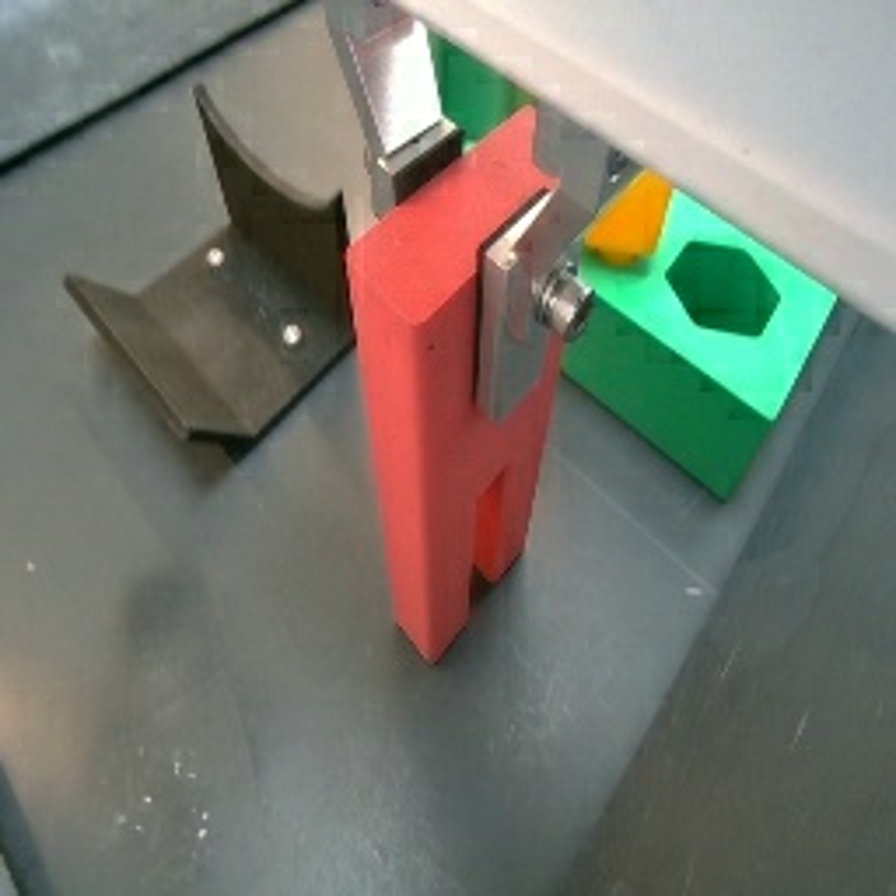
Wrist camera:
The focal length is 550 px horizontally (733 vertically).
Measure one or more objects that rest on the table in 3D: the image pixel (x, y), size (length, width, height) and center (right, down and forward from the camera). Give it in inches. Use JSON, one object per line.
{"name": "black curved bracket", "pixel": [250, 320], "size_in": [4.6, 4.1, 2.4], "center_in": [-5.0, -2.5, 11.4]}

